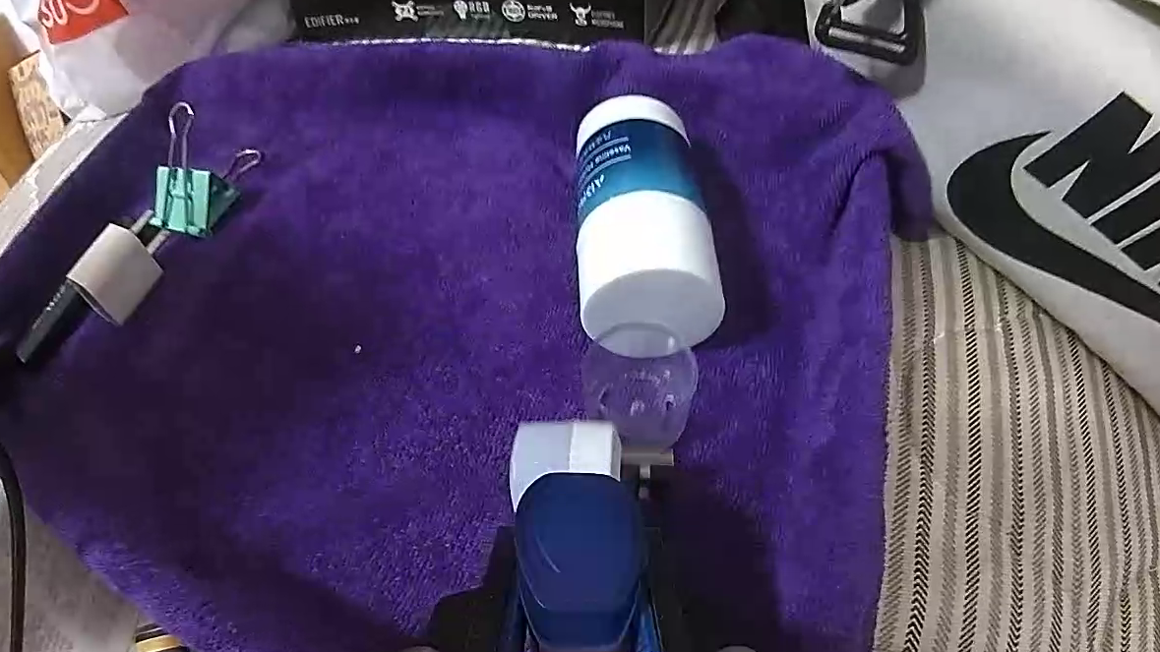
what depth is the jar at
Options: 14.1 cm | 82.5 cm | 25.4 cm | 45.8 cm
14.1 cm
Find the true width of the jar.
Options: 8.7 cm | 2.1 cm | 3.4 cm | 5.5 cm
3.4 cm
